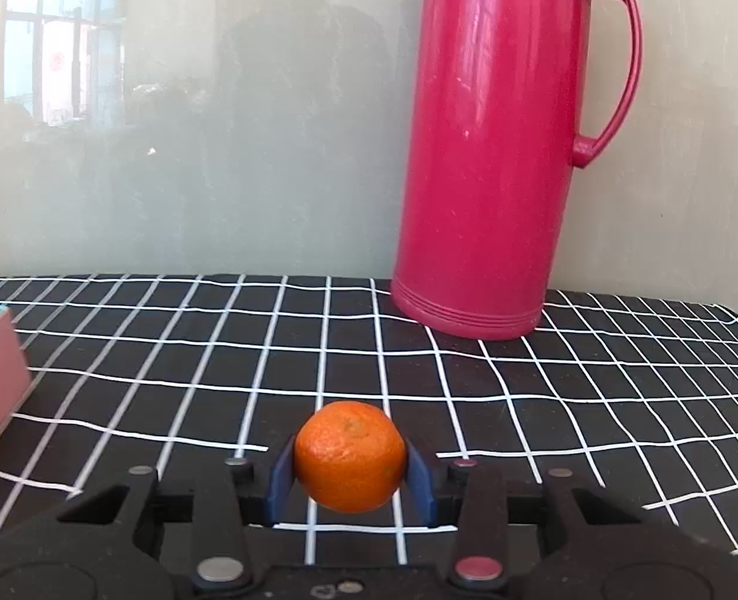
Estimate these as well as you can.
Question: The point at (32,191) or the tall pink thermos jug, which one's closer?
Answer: The tall pink thermos jug

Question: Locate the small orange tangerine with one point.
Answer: (350,456)

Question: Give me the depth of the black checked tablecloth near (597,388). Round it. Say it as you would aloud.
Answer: Twenty-eight centimetres

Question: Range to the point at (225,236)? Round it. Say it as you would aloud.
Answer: Forty-one centimetres

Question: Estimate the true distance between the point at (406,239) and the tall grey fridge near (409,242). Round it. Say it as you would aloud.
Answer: Tall grey fridge not visible

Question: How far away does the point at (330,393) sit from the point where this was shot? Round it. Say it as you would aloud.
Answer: Twenty-five centimetres

